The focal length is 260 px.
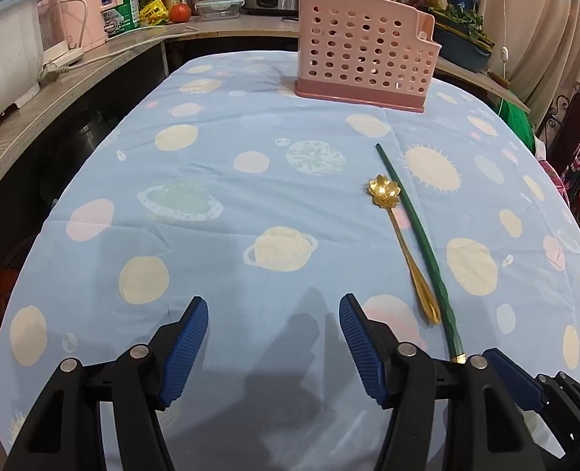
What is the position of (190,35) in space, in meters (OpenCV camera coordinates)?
(-0.224, -0.470, 0.448)

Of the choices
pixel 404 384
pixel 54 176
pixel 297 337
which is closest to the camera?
pixel 404 384

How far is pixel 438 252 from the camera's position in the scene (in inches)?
6.65

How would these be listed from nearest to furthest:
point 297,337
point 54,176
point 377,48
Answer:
point 297,337 < point 377,48 < point 54,176

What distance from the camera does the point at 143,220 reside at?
0.17 m

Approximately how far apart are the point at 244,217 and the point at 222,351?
90 millimetres

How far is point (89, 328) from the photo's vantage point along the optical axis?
117mm

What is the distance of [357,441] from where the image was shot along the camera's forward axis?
98 millimetres

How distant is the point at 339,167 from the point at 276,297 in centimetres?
12.6

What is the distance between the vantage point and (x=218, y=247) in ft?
0.53

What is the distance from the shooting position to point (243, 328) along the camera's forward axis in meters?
0.13

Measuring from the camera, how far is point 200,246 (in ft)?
0.52

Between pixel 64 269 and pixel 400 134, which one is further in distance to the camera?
pixel 400 134

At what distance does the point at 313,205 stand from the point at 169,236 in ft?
0.34

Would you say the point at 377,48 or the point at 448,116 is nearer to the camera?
the point at 377,48

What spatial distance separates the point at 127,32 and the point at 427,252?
0.75 m

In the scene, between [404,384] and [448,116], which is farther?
[448,116]

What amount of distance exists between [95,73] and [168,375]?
0.37 m

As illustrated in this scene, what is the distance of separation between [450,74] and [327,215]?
26.66 inches

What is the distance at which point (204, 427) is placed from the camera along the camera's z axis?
97 millimetres

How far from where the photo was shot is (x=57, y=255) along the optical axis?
14.1 centimetres

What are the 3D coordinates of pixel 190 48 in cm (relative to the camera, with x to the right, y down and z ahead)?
(-25.2, -48.9, 51.7)

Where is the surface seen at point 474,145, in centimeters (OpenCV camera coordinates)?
(25.0, -11.8, 27.0)
